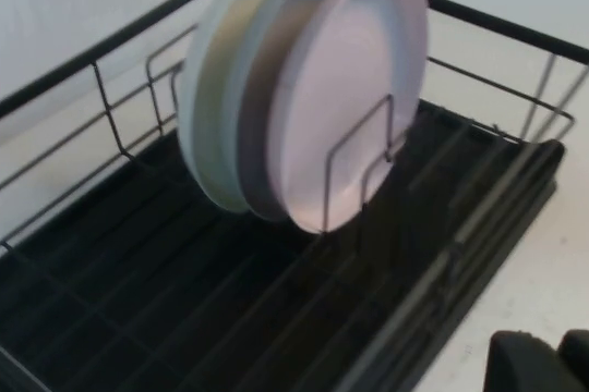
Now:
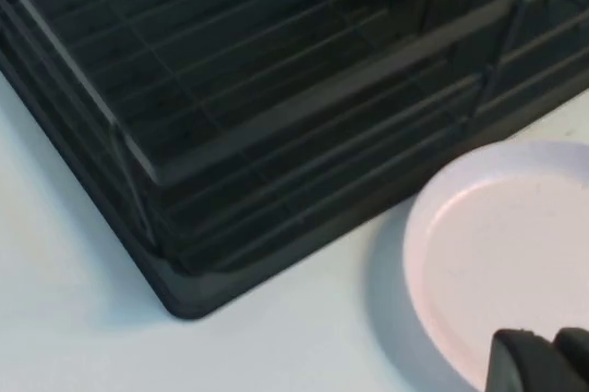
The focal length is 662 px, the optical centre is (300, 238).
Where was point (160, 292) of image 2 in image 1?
out of view
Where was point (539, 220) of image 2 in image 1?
hidden
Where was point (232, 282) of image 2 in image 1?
out of view
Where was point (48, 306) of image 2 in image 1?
out of view
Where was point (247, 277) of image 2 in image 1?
out of view
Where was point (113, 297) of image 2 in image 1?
out of view
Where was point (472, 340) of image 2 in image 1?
out of view
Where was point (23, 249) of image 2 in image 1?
out of view
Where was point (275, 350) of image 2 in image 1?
out of view
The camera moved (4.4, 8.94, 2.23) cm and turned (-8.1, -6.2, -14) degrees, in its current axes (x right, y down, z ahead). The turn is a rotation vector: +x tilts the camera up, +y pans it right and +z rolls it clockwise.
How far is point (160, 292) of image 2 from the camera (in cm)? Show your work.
Match in image 1: out of view, so can't triangulate
Estimated depth ≈ 39.3 cm
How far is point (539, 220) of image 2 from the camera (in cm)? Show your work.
Match in image 1: hidden, so can't triangulate
Estimated depth ≈ 43.9 cm
